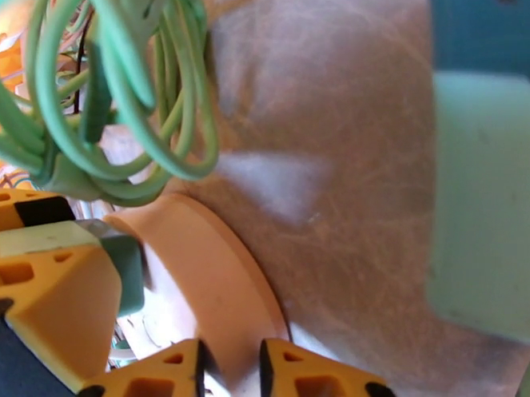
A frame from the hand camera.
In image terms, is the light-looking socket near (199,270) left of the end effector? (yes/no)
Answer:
yes
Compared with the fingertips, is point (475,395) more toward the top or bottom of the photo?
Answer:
bottom
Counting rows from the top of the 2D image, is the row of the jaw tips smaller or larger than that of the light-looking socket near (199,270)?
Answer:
larger
